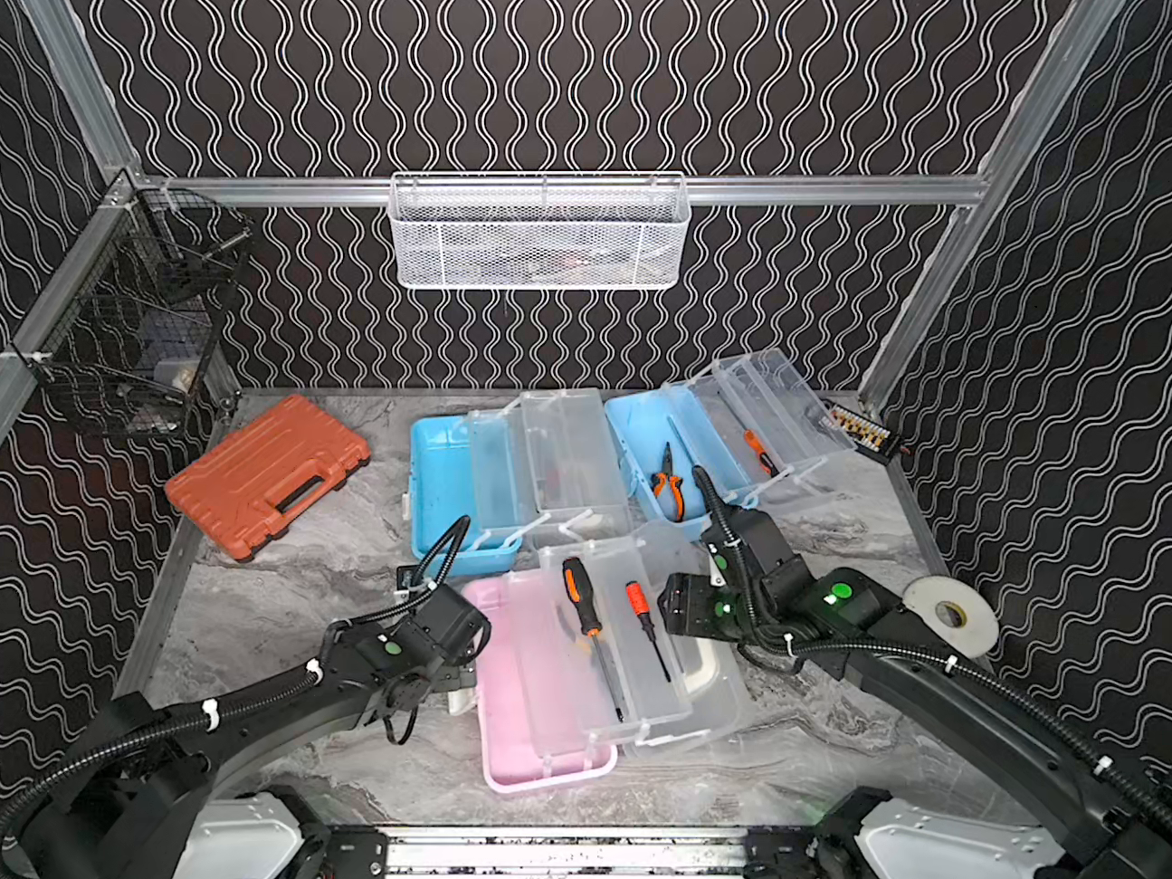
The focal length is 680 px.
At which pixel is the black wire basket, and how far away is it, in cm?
(141, 320), 96.8 cm
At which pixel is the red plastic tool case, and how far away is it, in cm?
(246, 491), 102.8 cm
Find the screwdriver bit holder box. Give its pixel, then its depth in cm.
(871, 436), 113.6 cm
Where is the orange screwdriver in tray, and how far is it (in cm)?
(749, 437), 103.5 cm
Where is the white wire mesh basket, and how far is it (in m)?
(509, 223), 0.608 m
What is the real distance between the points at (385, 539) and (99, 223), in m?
0.568
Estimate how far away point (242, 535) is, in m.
0.979
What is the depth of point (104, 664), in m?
0.905
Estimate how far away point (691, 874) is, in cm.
77.1
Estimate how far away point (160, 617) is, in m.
0.993
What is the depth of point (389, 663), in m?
0.620
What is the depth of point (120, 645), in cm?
94.2
